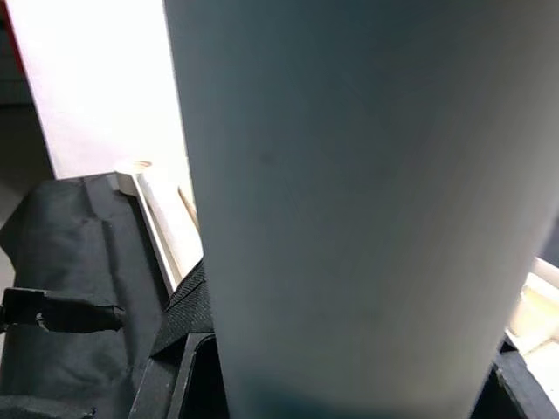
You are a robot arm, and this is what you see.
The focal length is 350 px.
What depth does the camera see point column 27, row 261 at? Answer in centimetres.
Around 37.4 cm.
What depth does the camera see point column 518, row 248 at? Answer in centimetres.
Around 4.5 cm.
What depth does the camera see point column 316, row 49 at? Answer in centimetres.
Around 3.6 cm.
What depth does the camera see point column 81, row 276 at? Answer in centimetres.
Around 36.0 cm.
